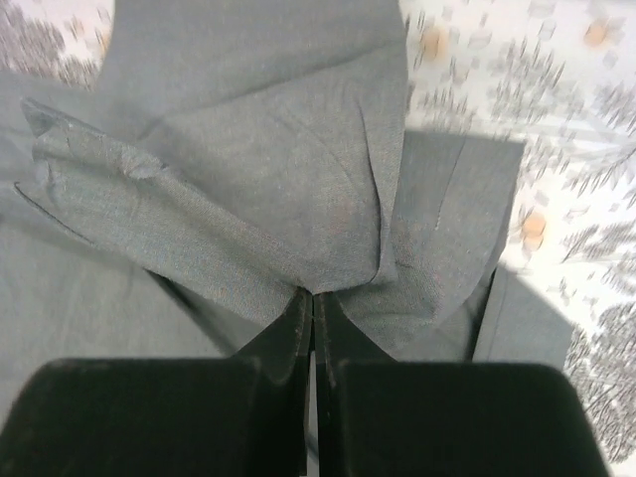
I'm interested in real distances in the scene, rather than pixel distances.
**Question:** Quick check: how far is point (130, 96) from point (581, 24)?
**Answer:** 23.8 cm

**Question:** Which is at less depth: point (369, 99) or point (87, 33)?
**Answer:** point (369, 99)

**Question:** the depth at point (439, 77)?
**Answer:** 20.0 cm

